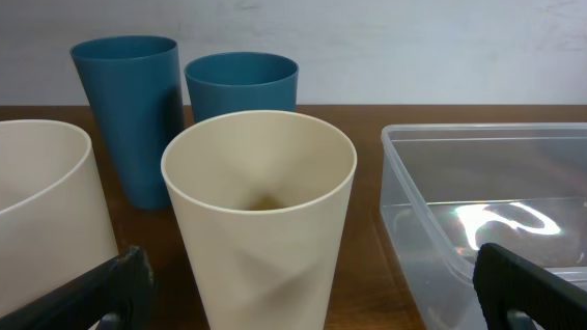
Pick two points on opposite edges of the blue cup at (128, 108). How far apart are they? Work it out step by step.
Physical size ≈ 18.1 cm
Endpoints: (123, 36), (137, 207)
Apparent size = √((137 - 123)² + (207 - 36)²) = 172 px
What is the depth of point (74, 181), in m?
0.17
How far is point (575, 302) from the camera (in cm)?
6.1
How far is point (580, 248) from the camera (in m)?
0.34
